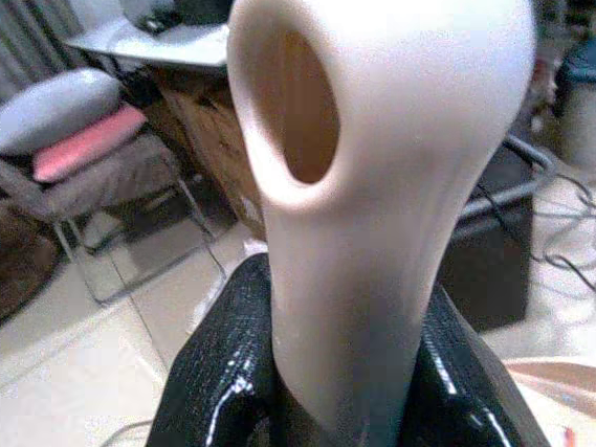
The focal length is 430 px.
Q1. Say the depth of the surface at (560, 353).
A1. 35.3 inches

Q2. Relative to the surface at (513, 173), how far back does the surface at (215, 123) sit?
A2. 9.6 inches

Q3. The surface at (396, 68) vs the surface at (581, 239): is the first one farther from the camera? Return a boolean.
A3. false

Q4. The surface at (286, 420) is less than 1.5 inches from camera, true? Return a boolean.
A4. false

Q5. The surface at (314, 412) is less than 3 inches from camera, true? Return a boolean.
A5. true

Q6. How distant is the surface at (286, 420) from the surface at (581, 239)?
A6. 49.0 inches

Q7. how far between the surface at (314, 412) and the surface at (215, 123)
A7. 43.2 inches

